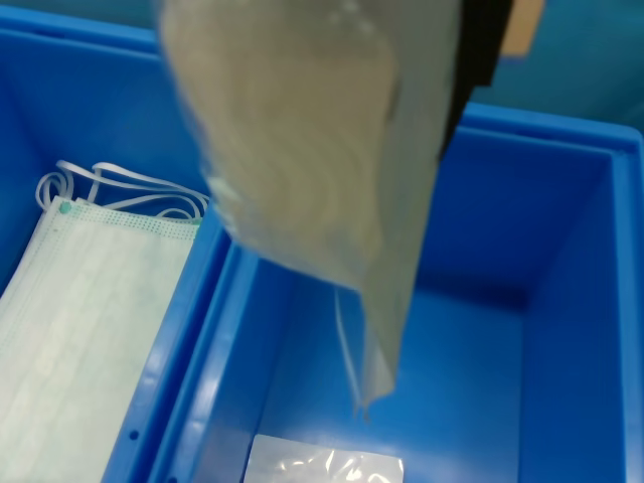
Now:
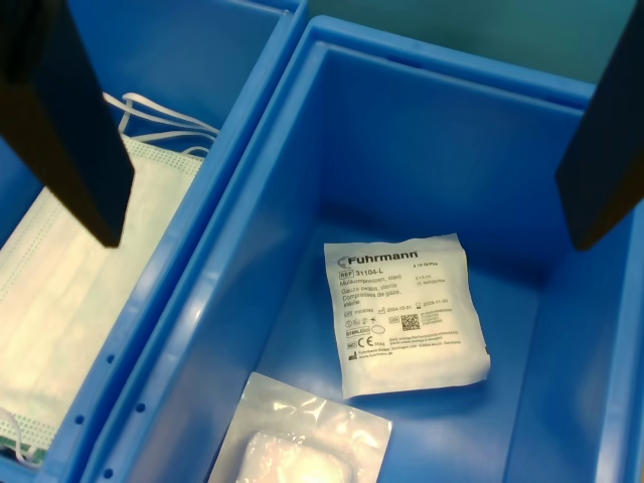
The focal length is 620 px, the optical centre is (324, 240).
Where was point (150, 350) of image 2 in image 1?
[175, 421]
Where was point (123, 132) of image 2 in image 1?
[93, 201]
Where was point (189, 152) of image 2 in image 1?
[164, 214]
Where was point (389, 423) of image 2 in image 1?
[400, 461]
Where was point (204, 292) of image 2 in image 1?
[220, 355]
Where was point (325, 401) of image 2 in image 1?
[333, 452]
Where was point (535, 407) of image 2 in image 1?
[540, 429]
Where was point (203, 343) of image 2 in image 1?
[223, 407]
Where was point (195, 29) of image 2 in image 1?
[168, 96]
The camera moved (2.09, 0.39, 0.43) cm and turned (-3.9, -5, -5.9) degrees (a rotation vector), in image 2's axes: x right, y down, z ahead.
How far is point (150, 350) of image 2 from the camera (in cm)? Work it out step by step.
Same point in image 1: (175, 421)
Lens distortion: small
Corrected for the turn = (175, 421) rotated by (3.9, 5, 5.9) degrees = (218, 360)
Parallax in x = 218 - 150 = 68 px
Pixels from centre = 218 - 324 = -106 px
Depth = (focal length * move right - pixels from centre * move ahead) / parallax = (620 * 2.09 - (-106) * 0.43) / 68 = (1295.8 - (-45.58)) / 68 = 1341.38 / 68 = 19.7 cm
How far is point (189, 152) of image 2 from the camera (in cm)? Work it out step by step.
Same point in image 1: (164, 214)
Lens distortion: small
Corrected for the turn = (164, 214) rotated by (3.9, 5, 5.9) degrees = (225, 159)
Parallax in x = 225 - 189 = 36 px
Pixels from centre = 225 - 324 = -99 px
Depth = (focal length * move right - pixels from centre * move ahead) / parallax = (620 * 2.09 - (-99) * 0.43) / 36 = (1295.8 - (-42.57)) / 36 = 1338.37 / 36 = 37.2 cm
